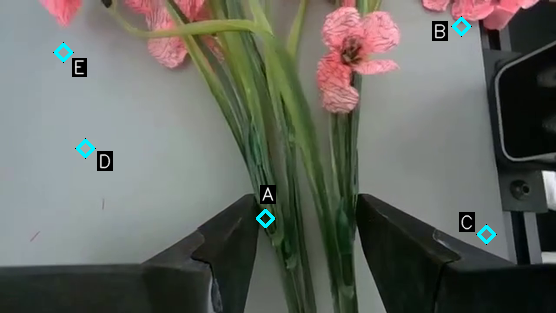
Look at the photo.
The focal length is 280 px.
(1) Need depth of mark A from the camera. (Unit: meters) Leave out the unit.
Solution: 0.108
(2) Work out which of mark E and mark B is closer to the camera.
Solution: mark E
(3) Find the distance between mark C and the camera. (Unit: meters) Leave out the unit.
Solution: 0.121
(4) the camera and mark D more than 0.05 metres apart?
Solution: Yes
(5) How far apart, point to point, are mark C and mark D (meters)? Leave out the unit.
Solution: 0.169
